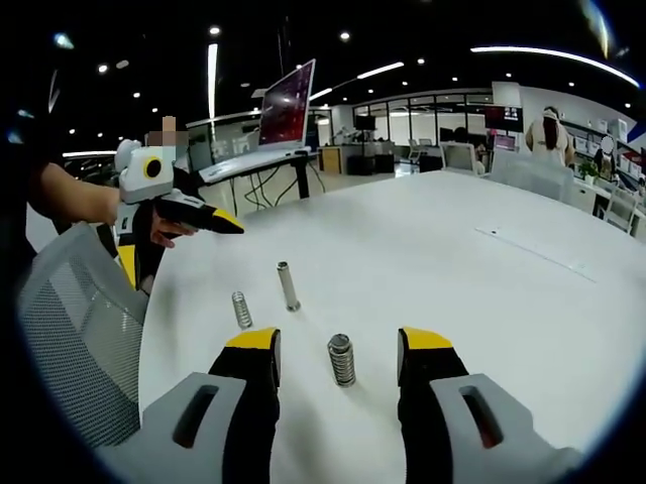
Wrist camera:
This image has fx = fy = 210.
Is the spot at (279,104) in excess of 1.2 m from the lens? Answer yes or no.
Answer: no
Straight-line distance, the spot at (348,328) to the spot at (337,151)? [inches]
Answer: 206.4 in
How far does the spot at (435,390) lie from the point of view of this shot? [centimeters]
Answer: 4.7 cm
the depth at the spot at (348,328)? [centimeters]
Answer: 19.5 cm
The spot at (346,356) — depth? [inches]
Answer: 4.7 in
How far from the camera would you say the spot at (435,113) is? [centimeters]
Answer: 446.6 cm
